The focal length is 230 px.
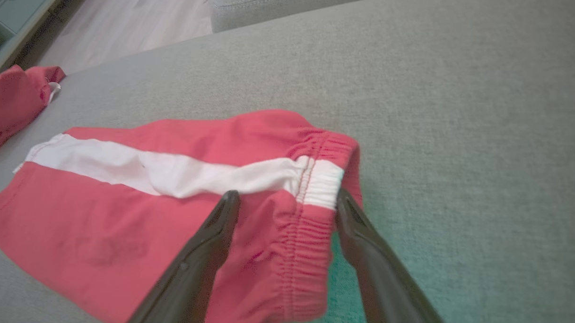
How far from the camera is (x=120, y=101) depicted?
264mm

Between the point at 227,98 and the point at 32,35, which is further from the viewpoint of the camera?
the point at 32,35

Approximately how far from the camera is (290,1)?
370 millimetres

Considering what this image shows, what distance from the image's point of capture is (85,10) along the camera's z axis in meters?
1.716

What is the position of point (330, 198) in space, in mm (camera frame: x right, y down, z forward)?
(20, 17, 106)

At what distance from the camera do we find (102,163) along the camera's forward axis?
0.164m

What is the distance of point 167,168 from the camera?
0.445ft

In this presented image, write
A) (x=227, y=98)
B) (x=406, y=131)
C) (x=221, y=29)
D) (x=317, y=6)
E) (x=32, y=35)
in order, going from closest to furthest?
(x=406, y=131)
(x=227, y=98)
(x=317, y=6)
(x=221, y=29)
(x=32, y=35)

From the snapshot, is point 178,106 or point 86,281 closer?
point 86,281

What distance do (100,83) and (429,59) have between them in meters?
0.387

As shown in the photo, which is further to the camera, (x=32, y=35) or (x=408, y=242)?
(x=32, y=35)

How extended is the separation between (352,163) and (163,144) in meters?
0.118

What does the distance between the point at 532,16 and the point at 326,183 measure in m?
0.219

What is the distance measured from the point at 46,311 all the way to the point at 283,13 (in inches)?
17.95

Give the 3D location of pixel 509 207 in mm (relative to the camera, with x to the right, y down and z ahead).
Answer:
(115, 24, 117)

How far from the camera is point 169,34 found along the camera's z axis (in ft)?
3.712

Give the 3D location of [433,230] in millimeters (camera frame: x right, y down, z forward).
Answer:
(77, 36, 120)

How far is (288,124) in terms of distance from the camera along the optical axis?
0.138 m

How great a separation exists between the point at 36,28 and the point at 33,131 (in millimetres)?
2212

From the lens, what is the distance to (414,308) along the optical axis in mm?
54

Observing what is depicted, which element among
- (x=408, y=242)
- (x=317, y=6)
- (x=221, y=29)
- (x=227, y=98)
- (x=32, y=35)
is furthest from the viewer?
(x=32, y=35)

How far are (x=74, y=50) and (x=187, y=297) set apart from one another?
79.71 inches

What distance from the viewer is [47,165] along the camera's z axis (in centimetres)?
19.2
